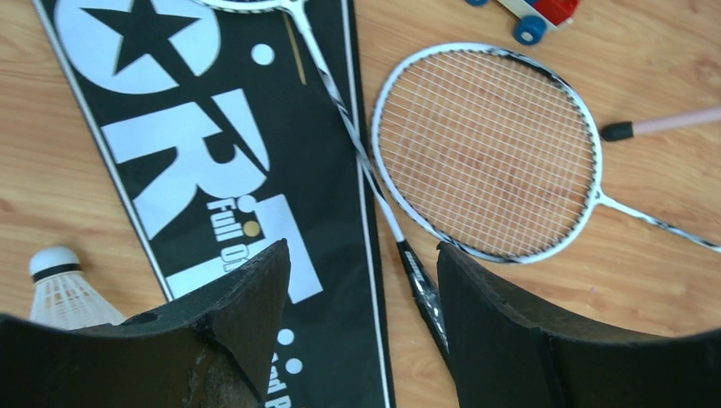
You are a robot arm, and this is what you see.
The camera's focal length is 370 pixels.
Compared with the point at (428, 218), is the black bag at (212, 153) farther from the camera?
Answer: Nope.
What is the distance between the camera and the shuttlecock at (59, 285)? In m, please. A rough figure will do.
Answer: Depth: 0.24 m.
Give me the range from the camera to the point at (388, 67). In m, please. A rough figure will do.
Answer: It's 0.33 m away.
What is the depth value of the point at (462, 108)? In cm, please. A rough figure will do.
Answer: I'd estimate 34 cm.
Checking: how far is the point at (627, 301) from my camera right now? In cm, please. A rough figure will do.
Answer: 39 cm or so.
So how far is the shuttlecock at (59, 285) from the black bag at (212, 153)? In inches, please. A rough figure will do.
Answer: I get 5 in.
